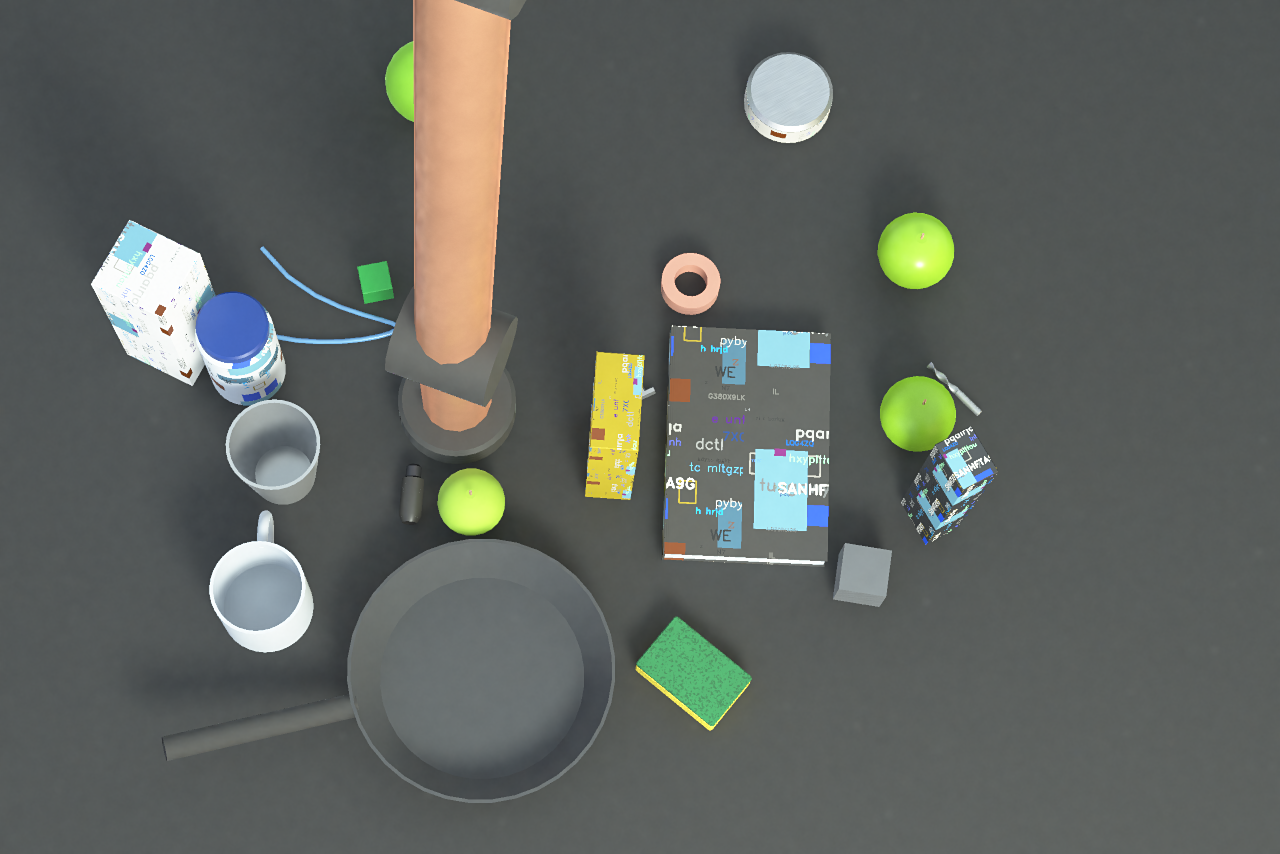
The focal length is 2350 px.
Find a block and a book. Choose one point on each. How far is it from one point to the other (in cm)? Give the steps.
Block: pixel (862, 575), depth ≈ 214.7 cm
Book: pixel (747, 446), depth ≈ 219.8 cm
Difference across the image ≈ 15.6 cm
Depth difference = 219.8 - 214.7 = 5.1 cm
Distance = sqrt(difference across the image^2 + depth difference^2) = sqrt(15.6^2 + 5.1^2) = 16.4 cm
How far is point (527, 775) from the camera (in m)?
2.108
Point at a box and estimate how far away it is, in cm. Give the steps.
Location: (949, 485)
Edge pixels: (922, 466), (974, 504)
Span in pixels = sqrt((974 - 922)^2 + (504 - 466)^2) = 64 px
Physical span ≈ 5.7 cm
Distance from the camera = focal length * physical span / span in pixels = 2350 * 5.7 / 64 = 209.3 cm
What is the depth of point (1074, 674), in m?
2.175
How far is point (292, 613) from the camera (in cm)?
207.4
